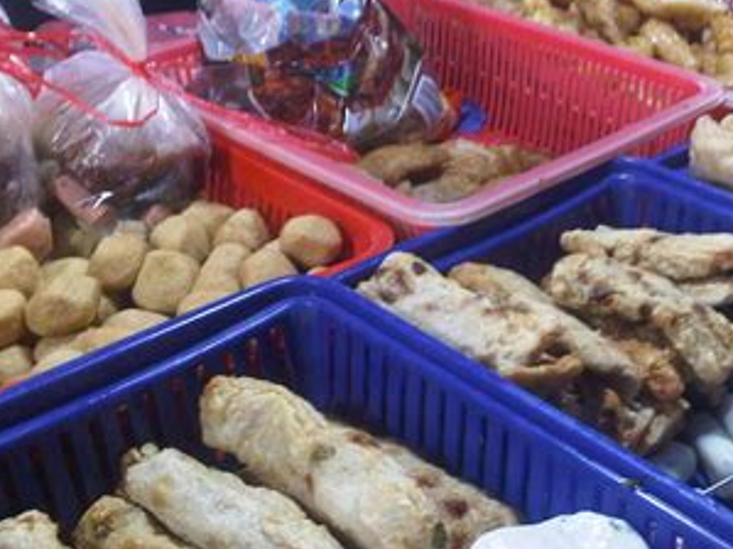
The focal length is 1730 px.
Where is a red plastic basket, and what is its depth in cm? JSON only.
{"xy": [511, 101], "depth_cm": 116.1}
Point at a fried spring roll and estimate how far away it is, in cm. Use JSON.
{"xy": [270, 547], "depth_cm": 68.9}
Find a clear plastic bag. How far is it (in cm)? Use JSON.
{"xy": [111, 104], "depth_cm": 95.1}
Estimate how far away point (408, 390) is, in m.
0.77
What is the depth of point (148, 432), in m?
0.76
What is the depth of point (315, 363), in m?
0.80
